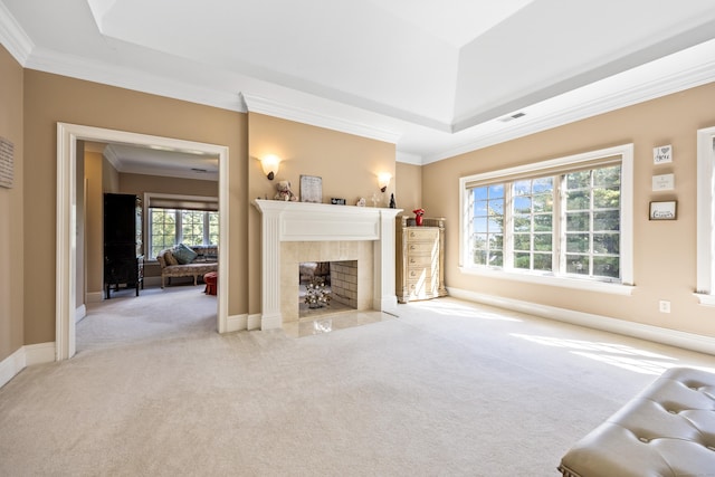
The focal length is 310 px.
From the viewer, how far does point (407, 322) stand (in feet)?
13.1

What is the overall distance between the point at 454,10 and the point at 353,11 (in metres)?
0.98

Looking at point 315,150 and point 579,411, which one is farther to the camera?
point 315,150

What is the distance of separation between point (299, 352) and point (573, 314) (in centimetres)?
342

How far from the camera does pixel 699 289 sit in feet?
9.71

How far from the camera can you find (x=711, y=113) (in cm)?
290

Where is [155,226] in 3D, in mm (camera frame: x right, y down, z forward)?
(-4974, -303, 7605)

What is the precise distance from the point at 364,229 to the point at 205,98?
8.34 ft

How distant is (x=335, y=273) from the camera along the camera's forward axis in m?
5.31

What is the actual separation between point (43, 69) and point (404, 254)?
15.3 feet

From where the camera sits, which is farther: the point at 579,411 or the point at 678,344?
the point at 678,344

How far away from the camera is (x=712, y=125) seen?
9.50 feet

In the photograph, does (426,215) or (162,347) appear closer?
(162,347)

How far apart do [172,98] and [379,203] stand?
115 inches

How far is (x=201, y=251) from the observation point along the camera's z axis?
7.69 metres

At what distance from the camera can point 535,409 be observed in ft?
6.63

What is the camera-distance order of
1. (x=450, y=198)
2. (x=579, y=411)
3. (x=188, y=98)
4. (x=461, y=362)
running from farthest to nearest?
(x=450, y=198), (x=188, y=98), (x=461, y=362), (x=579, y=411)

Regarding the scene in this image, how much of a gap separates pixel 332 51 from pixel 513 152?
2.98 metres

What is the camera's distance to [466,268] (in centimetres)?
530

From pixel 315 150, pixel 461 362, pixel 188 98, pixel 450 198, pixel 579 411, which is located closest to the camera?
pixel 579 411

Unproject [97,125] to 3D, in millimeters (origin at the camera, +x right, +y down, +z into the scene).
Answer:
(-2532, -1100, 3006)

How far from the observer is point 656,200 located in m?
3.21

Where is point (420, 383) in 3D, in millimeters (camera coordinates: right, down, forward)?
(485, 1116, 2369)
